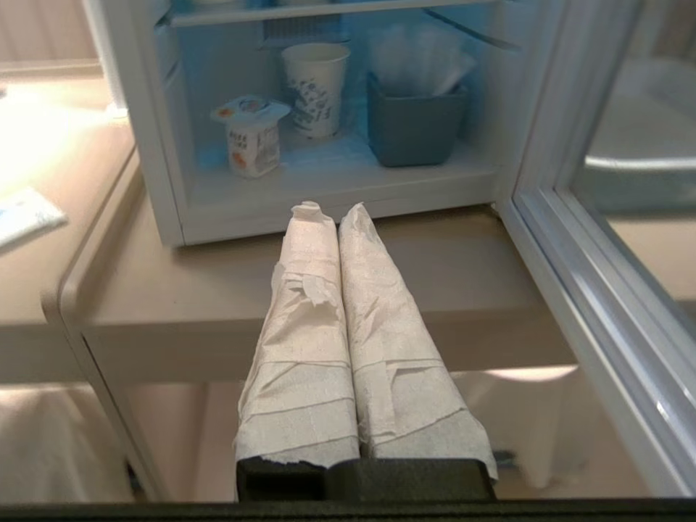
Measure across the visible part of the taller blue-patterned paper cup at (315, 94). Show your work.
Actual span: about 10.0 cm
Opposite edges: (315, 43), (315, 138)
Apparent span = 138 - 43 = 95 px
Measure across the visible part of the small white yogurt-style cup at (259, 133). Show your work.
Actual span: about 7.8 cm
Opposite edges: (244, 95), (273, 169)
Apparent span = sqrt((273 - 244)^2 + (169 - 95)^2) = 79 px
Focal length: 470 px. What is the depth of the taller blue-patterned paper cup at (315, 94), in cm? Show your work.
Distance from the camera = focal length * actual span / apparent span = 470 * 10.0 / 95 = 49.5 cm
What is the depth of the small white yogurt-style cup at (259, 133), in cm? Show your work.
Distance from the camera = focal length * actual span / apparent span = 470 * 7.8 / 79 = 46.4 cm
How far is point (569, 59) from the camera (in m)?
0.36
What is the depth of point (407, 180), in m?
0.47
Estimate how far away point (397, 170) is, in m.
0.48
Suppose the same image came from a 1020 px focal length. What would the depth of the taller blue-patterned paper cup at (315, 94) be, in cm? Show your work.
Distance from the camera = focal length * actual span / apparent span = 1020 * 10.0 / 95 = 107.4 cm
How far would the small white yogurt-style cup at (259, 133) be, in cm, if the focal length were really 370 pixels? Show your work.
Distance from the camera = focal length * actual span / apparent span = 370 * 7.8 / 79 = 36.5 cm
